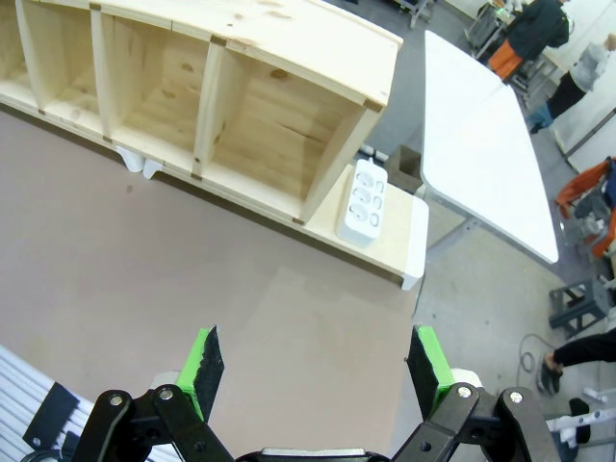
The small white power strip measures 7.3 cm across.
